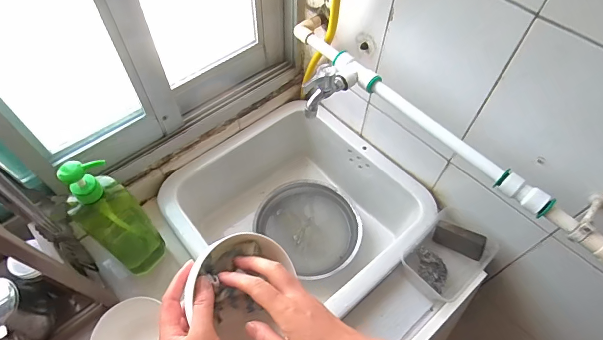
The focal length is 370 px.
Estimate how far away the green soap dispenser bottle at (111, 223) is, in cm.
59.6
